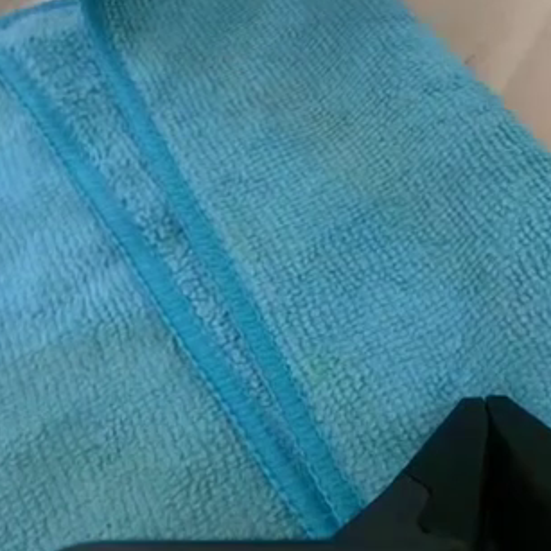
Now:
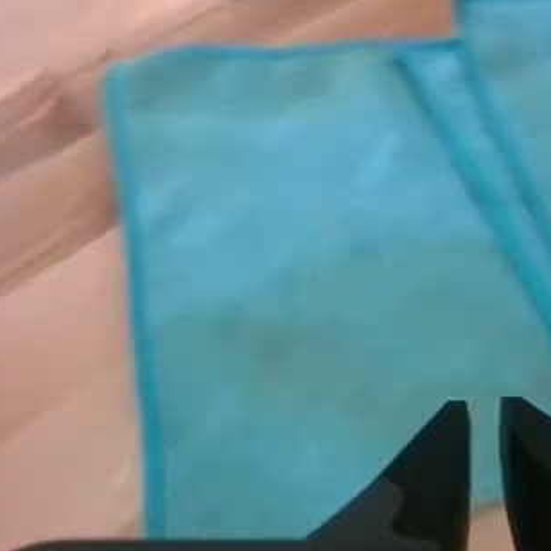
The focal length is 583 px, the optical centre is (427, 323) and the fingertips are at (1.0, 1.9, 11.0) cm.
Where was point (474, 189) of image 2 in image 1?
[114, 232]
